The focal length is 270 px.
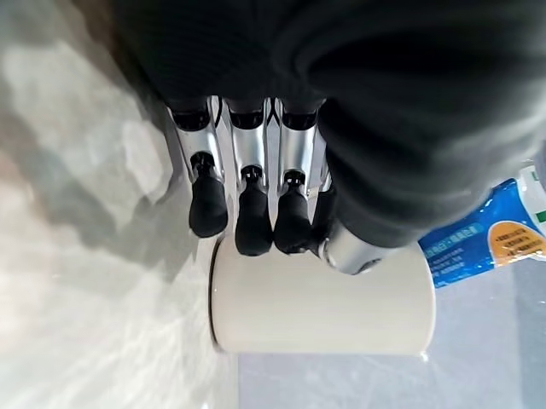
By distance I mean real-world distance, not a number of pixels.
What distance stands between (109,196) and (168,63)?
1.64 inches

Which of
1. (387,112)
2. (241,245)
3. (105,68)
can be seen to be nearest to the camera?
(387,112)

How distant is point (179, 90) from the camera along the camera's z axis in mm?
87

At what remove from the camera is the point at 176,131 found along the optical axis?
0.116m

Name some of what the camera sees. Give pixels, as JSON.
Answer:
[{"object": "paste", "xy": [487, 244]}, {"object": "cup", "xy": [325, 308]}]

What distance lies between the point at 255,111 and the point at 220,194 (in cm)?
4.1

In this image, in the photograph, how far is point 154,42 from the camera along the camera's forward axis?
7.1 cm

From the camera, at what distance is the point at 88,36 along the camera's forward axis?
63 mm

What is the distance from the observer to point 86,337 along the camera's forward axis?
67 mm

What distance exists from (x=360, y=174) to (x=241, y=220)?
75 mm

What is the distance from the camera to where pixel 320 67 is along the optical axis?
55 mm

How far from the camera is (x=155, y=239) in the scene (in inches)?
4.01

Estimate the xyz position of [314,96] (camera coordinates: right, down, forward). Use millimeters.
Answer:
(11, -39, 83)

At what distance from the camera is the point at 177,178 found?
12.2 cm

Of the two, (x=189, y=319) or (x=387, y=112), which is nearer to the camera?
(x=387, y=112)

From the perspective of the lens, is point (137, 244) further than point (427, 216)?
Yes

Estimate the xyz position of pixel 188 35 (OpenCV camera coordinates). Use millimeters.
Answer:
(-22, -46, 66)
